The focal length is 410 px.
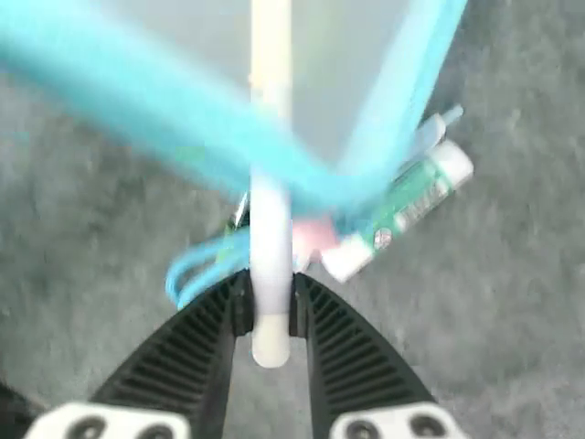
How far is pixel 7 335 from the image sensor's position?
233 millimetres

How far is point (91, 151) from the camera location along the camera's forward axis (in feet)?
0.663

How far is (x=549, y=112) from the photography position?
19.9 centimetres

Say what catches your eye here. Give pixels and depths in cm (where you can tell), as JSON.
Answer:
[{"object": "pouch", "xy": [347, 73]}, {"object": "green-and-white tube", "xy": [411, 206], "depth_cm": 19.5}, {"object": "white pen", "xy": [271, 229], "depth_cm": 12.5}]

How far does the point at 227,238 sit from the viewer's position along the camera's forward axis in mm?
214

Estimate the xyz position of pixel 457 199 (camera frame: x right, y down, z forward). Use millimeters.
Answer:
(80, -10, 212)

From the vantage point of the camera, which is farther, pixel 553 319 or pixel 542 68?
pixel 553 319

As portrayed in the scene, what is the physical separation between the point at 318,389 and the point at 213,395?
22 mm

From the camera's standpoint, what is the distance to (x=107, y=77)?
0.104 m

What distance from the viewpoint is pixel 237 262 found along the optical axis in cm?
21.5

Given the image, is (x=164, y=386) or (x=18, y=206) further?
(x=18, y=206)

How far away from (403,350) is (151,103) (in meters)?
0.193

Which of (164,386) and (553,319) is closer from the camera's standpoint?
(164,386)

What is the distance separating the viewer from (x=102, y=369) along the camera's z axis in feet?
0.789

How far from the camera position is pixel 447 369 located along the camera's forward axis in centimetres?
24.0

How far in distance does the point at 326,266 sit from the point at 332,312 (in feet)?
0.346

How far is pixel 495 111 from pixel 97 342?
0.245 m

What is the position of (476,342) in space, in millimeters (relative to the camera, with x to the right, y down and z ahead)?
(100, 70, 235)
